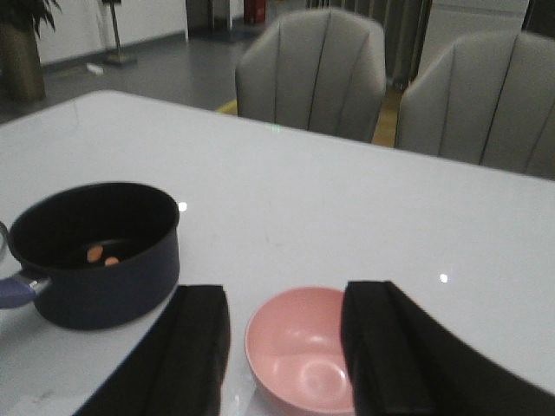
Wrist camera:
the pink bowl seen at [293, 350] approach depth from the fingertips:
0.23 meters
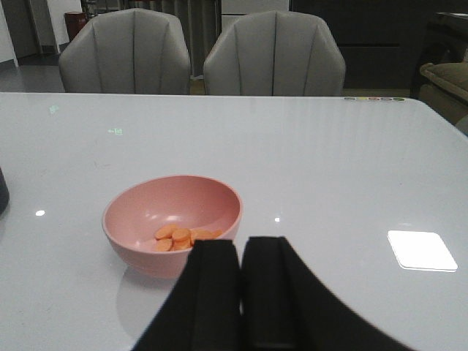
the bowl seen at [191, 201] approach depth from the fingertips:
0.28 meters
